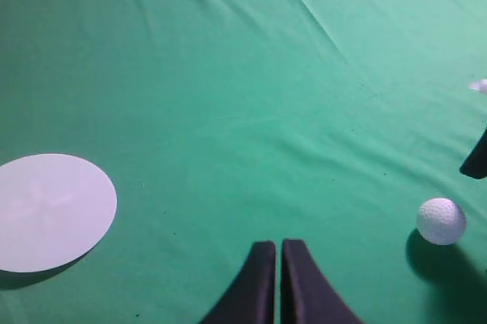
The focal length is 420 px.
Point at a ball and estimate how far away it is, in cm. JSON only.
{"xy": [441, 220], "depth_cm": 34.2}
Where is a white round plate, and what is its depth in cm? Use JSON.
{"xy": [49, 210], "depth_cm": 36.4}
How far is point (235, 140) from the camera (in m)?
0.438
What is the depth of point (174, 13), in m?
0.583
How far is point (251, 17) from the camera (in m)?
0.589
